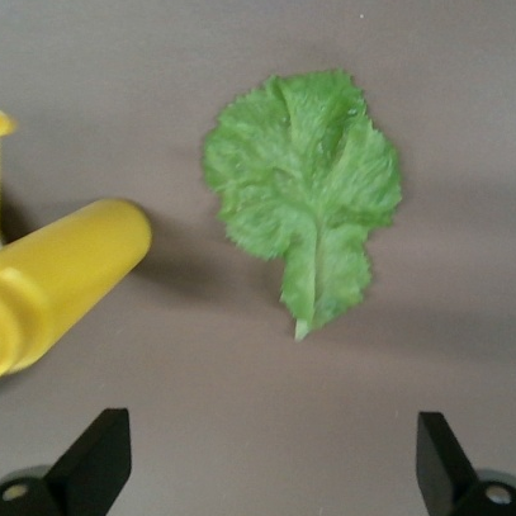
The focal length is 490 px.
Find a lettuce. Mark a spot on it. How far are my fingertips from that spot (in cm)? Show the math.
Where the fingertips would meet: pixel (277, 422), depth ≈ 16.4 cm
Lettuce: pixel (307, 192), depth ≈ 30.0 cm
Forward = object depth - fingertip depth = 30.0 - 16.4 = 13.6 cm
Right of the fingertips ≈ 0.9 cm
Down from the fingertips ≈ -9.2 cm
Distance = sqrt(forward^2 + right^2 + down^2) = sqrt(13.6^2 + 0.9^2 + (-9.2)^2) = 16.4 cm
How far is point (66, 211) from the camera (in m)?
0.322
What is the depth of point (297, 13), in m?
0.287
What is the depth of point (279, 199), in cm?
30.1
